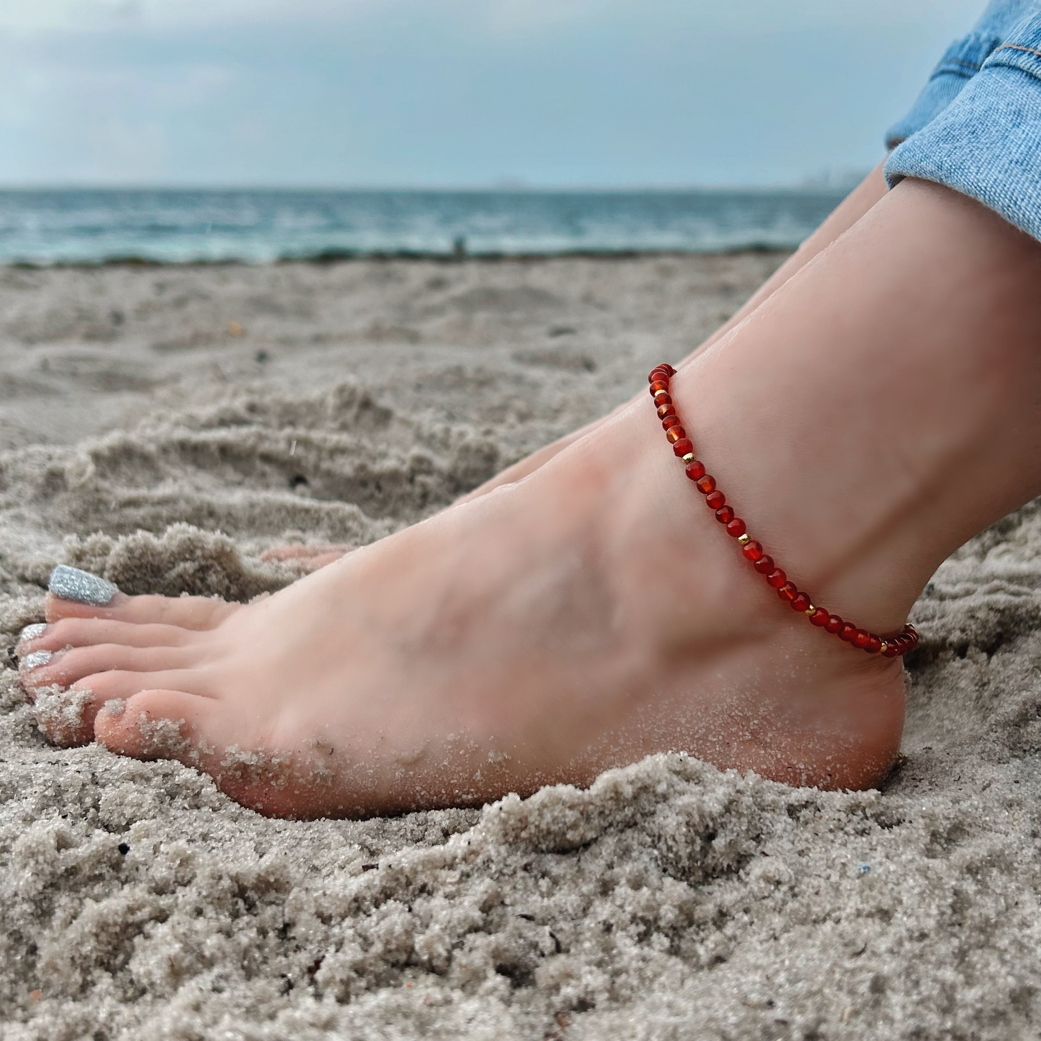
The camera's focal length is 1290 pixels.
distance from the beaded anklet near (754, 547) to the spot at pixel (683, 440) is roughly 3.3 centimetres
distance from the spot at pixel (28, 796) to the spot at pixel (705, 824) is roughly 16.3 centimetres
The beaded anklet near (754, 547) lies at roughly 32.0 centimetres from the camera.
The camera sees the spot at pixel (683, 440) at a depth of 32.7 centimetres.
